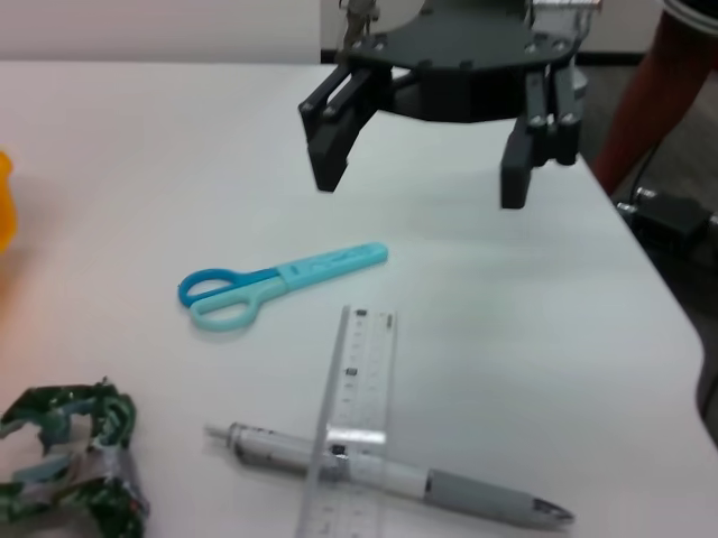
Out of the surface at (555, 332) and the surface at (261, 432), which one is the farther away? the surface at (555, 332)
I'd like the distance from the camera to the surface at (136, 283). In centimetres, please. approx. 39.7 centimeters
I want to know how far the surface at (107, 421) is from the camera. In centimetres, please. approx. 29.9 centimeters
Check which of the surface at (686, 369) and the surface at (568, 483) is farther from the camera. the surface at (686, 369)
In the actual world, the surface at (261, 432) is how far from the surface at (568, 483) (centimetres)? approx. 13.4 centimeters
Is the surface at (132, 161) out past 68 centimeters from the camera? no
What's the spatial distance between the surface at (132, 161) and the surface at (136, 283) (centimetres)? approx. 15.7 centimeters
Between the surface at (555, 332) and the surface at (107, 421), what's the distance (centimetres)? approx. 23.3 centimeters
